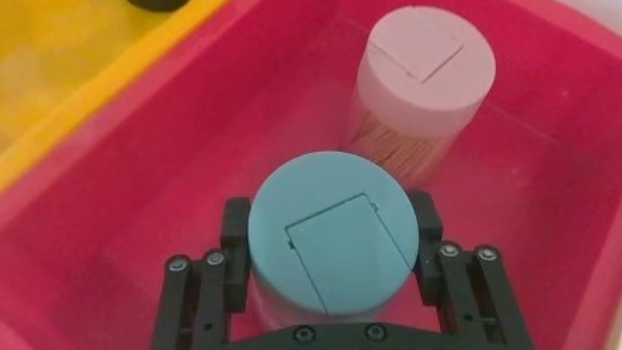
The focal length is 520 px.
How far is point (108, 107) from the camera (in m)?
0.19
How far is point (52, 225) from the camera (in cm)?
18.5
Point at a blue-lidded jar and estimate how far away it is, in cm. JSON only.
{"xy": [332, 242], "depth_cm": 14.9}
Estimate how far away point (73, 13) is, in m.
0.30
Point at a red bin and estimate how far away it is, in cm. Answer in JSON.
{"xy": [572, 143], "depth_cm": 26.1}
